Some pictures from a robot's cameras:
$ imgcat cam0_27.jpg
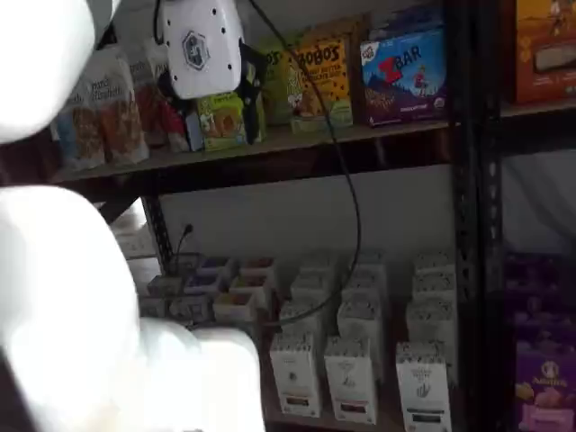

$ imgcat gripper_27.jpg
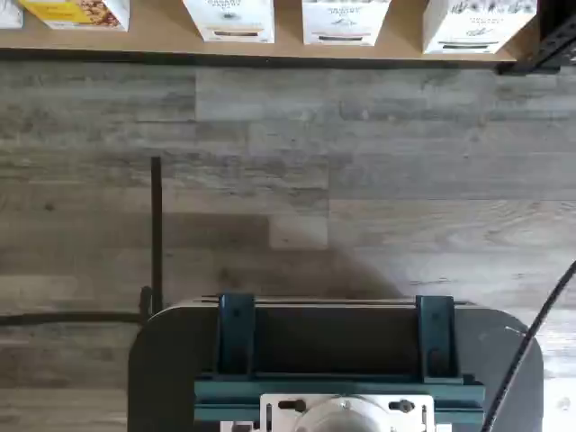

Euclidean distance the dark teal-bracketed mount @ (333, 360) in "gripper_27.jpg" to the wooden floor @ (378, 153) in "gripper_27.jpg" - 18.3 in
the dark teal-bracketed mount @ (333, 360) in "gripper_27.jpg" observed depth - 25.3 in
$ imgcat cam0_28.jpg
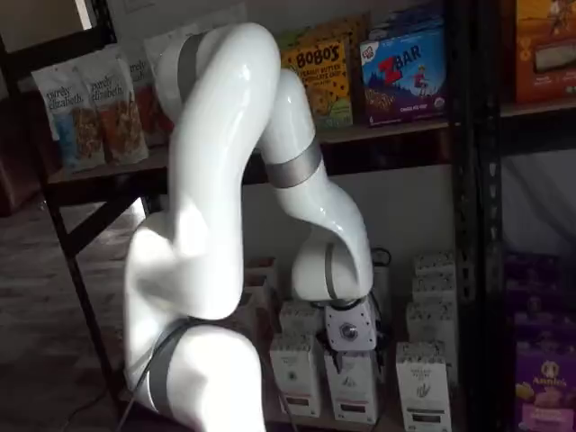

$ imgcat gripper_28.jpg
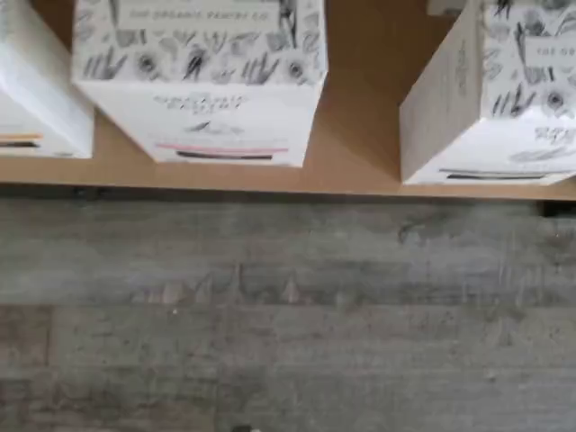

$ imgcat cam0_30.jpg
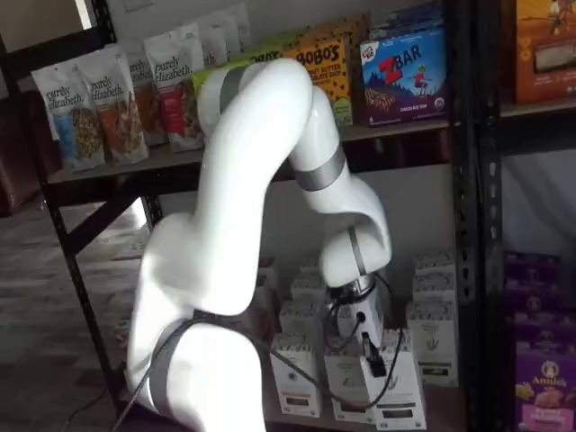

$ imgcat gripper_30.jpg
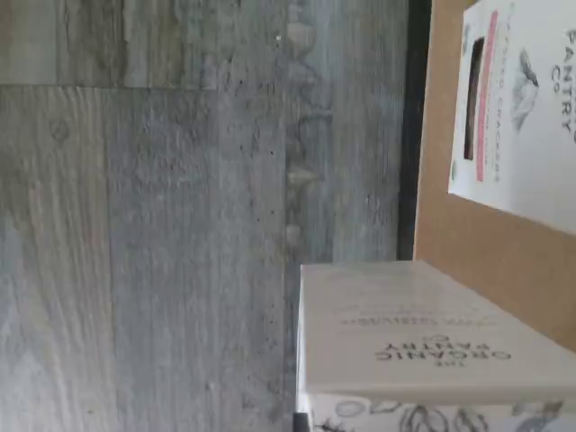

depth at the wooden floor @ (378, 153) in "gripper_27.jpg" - 39.0 in
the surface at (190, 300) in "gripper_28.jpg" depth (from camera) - 19.5 in
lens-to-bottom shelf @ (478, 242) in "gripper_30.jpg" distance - 15.1 in
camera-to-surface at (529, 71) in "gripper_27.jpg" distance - 37.9 in
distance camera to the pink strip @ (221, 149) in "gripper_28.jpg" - 14.9 in
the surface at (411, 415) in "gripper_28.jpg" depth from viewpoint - 19.2 in
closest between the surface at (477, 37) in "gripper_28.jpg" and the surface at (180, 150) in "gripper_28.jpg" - the surface at (477, 37) in "gripper_28.jpg"
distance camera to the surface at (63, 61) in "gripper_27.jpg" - 39.3 in
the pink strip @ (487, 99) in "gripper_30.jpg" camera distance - 11.9 in
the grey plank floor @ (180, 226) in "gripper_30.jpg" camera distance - 17.5 in
